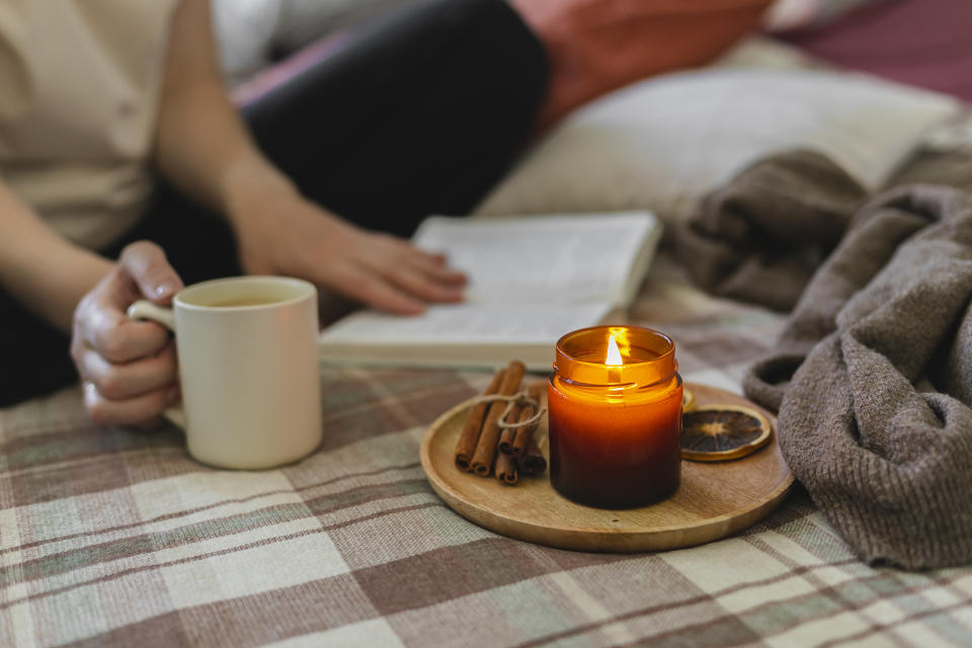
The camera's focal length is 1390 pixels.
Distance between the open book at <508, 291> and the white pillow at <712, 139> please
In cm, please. 24.4
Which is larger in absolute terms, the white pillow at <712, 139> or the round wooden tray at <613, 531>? white pillow
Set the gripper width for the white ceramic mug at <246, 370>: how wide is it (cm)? 7.8
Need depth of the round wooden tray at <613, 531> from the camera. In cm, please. 69.6
